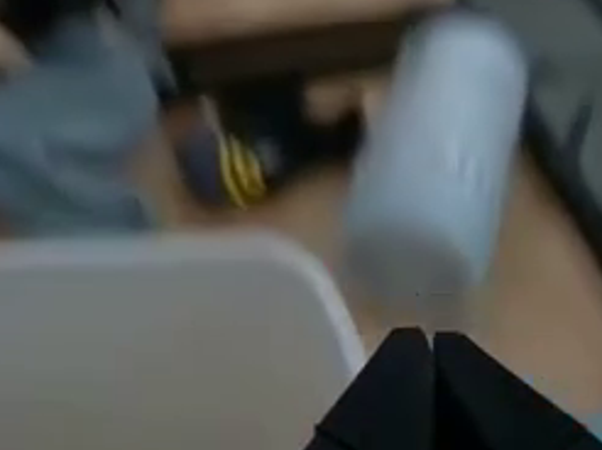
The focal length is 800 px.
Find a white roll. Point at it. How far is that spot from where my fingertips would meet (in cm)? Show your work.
Where the fingertips would meet: pixel (421, 366), depth: about 10.9 cm
White roll: pixel (431, 167), depth: about 51.8 cm
Forward = object depth - fingertip depth = 51.8 - 10.9 = 40.9 cm
Right of the fingertips: about 4.6 cm
Down from the fingertips: about -6.0 cm
Straight-line distance = sqrt(forward^2 + right^2 + down^2) = sqrt(40.9^2 + 4.6^2 + (-6.0)^2) = 41.6 cm
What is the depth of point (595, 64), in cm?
202.1
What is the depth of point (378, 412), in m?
0.080
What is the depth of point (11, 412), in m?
0.258
